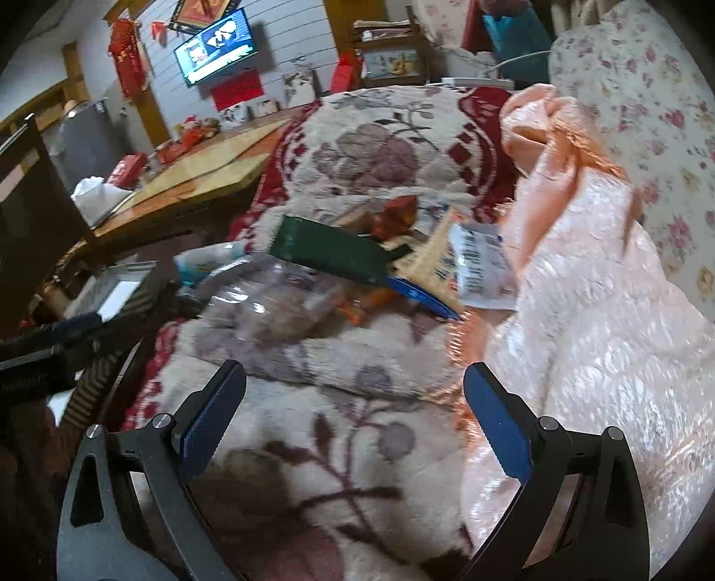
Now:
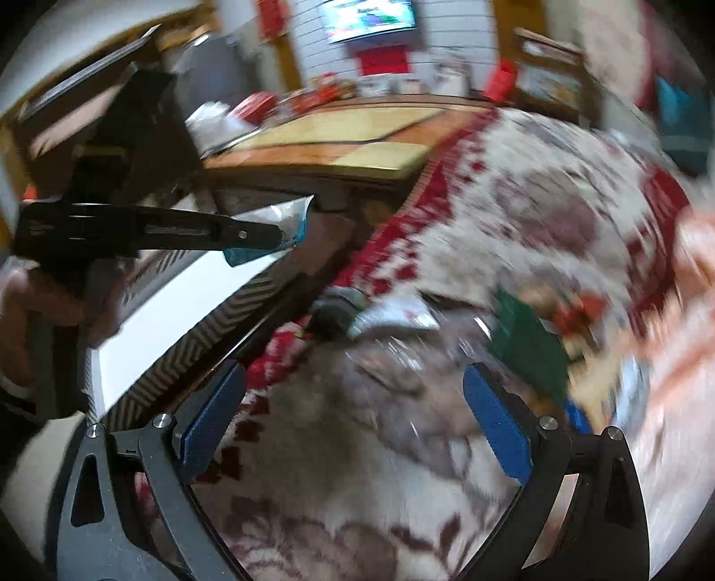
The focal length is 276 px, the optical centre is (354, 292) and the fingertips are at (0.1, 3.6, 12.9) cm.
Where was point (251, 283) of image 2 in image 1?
[132, 297]
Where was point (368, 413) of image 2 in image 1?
[220, 350]
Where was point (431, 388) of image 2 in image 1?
[255, 309]
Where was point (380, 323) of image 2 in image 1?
[209, 278]
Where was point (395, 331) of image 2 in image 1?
[221, 280]
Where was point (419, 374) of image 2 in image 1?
[244, 303]
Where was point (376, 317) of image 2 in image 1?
[208, 277]
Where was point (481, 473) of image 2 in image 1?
[325, 367]
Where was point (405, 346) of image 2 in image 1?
[230, 287]
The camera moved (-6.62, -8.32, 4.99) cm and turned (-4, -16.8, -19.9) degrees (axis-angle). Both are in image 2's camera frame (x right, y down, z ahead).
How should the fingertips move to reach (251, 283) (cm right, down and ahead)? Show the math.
Same point in image 1: (132, 297)
Lens distortion: too large to triangulate
Estimated depth ≈ 27.0 cm
Right of the camera ≈ -10.7 cm
Down from the camera ≈ -0.9 cm
Offset = (right, down, depth) - fingertips = (-10.7, -0.9, 27.0) - (0.1, 3.6, 12.9) = (-10.8, -4.5, 14.1) cm
Between the fingers? no
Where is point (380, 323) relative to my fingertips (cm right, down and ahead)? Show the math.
Same point in image 1: (209, 278)
Lens distortion: too large to triangulate
Estimated depth ≈ 19.7 cm
Right of the camera = (x - centre x) · depth / focal length = (380 - 354) · 19.7 / 276 = 1.9 cm
Down from the camera = (y - centre y) · depth / focal length = (323 - 292) · 19.7 / 276 = 2.2 cm
Offset = (right, down, depth) - fingertips = (1.9, 2.2, 19.7) - (0.1, 3.6, 12.9) = (1.8, -1.4, 6.8) cm
Between the fingers? no
